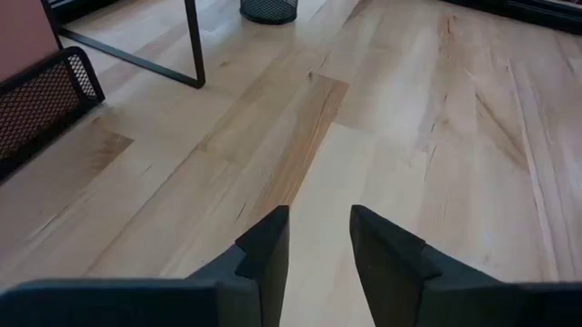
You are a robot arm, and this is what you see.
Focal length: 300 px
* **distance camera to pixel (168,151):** 0.240 m
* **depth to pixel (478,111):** 0.325 m
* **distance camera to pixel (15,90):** 0.193 m
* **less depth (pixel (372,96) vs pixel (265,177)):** pixel (265,177)
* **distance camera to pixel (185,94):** 0.288 m
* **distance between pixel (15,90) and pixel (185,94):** 0.124 m
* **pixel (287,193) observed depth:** 0.226 m
